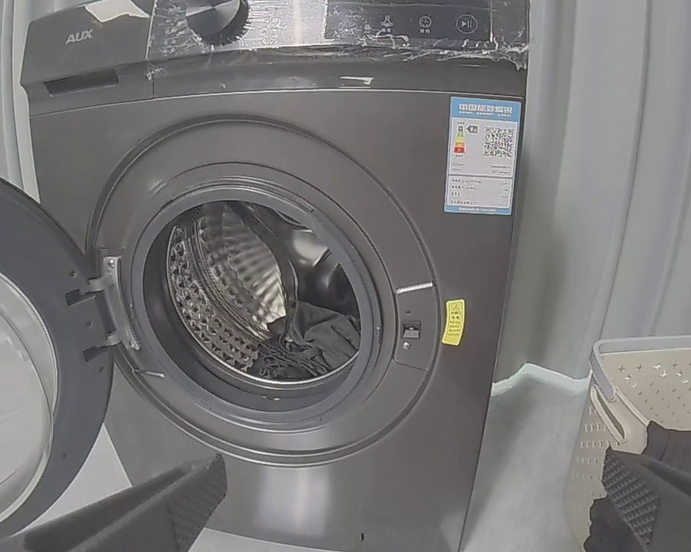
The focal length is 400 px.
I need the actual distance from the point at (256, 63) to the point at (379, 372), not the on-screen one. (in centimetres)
Just about 36.4 centimetres.
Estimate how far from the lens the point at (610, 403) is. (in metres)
Estimated at 0.495 metres.
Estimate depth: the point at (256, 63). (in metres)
Looks like 0.358 metres.
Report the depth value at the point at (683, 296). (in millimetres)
That's 900 millimetres.
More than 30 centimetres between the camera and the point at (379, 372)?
Yes.
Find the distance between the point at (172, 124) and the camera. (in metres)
Maybe 0.401 metres.
